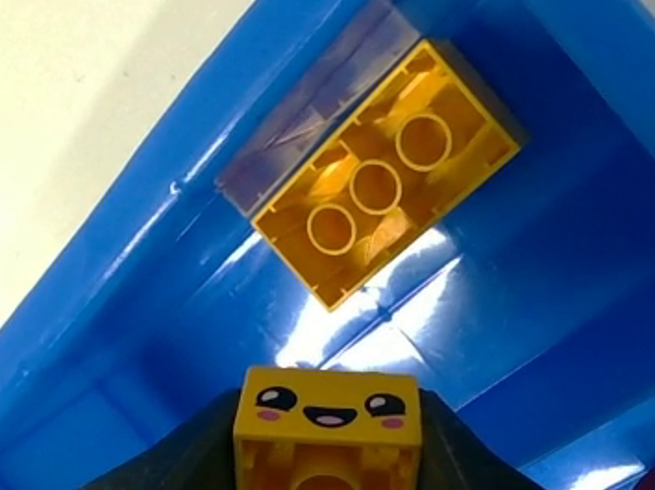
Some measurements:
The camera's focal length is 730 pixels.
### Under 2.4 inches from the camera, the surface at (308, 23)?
No

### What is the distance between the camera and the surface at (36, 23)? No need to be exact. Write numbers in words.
Nine inches

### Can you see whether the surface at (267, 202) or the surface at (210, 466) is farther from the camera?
The surface at (267, 202)

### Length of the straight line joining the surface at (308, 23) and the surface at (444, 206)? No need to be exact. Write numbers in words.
Three inches

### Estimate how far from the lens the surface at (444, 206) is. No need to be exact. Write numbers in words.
Seven inches

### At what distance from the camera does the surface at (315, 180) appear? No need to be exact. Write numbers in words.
Seven inches

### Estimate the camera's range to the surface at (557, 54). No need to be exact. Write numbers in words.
Seven inches

